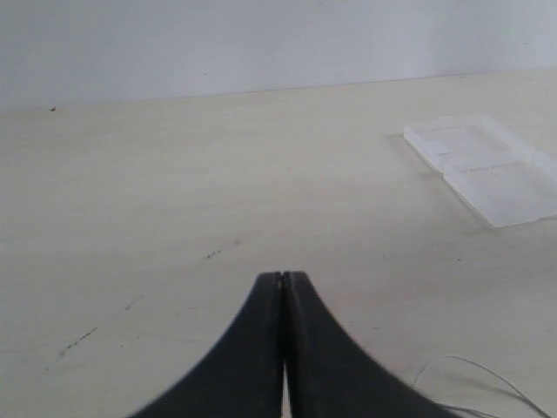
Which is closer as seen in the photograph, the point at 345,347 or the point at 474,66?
the point at 345,347

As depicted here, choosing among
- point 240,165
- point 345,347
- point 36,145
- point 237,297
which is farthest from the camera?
point 36,145

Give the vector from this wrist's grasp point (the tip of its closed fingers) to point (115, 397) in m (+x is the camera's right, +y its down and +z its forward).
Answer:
(-0.105, 0.101, 0.157)

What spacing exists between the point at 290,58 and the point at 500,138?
0.311 meters

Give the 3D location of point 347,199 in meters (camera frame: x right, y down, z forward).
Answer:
(0.072, 0.010, 0.436)

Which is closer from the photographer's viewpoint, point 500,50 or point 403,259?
point 403,259

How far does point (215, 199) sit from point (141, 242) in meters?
0.087

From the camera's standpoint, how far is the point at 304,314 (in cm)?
9.1

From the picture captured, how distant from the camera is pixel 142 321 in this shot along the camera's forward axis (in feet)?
1.063

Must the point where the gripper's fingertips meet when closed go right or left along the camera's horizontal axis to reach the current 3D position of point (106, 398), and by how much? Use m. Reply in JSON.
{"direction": "left", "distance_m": 0.110}

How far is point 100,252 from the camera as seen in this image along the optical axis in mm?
388

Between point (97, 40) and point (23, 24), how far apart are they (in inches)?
3.61

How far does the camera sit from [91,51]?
60.3cm

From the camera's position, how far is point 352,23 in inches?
24.71

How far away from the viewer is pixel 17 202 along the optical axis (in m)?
0.454

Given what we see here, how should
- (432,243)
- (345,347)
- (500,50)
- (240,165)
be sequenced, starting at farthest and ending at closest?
(500,50) > (240,165) > (432,243) > (345,347)

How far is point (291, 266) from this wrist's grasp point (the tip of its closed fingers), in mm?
246

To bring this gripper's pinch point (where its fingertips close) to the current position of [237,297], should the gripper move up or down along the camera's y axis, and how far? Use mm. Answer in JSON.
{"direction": "down", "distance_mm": 53}

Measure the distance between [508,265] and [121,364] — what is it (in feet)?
1.011

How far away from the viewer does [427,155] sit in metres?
0.497

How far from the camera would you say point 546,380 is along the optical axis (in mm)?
274

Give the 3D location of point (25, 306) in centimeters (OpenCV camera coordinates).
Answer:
(-19.7, 9.2, 34.0)

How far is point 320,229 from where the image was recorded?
0.400 metres

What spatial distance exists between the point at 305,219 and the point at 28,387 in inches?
9.93

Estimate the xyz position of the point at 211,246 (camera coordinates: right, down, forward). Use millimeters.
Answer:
(-59, 51, 387)

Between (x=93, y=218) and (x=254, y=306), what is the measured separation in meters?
0.377

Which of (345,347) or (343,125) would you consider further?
(343,125)
